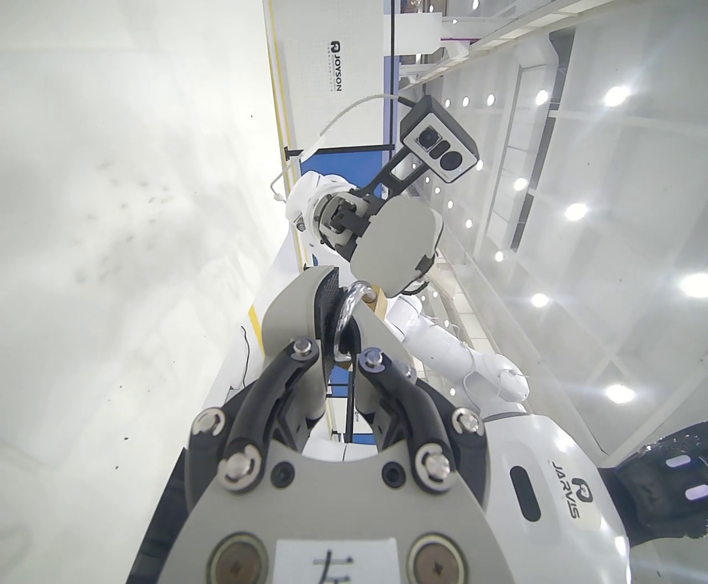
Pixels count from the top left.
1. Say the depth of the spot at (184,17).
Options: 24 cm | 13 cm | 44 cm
24 cm
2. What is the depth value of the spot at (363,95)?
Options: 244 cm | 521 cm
244 cm
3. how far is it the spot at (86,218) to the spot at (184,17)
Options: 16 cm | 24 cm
24 cm
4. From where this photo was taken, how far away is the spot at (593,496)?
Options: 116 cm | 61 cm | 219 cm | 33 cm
33 cm
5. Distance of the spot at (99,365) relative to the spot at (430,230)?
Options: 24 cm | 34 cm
24 cm
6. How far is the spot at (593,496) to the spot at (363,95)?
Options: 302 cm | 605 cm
302 cm
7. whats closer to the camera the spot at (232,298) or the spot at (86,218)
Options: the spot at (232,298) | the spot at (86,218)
the spot at (86,218)
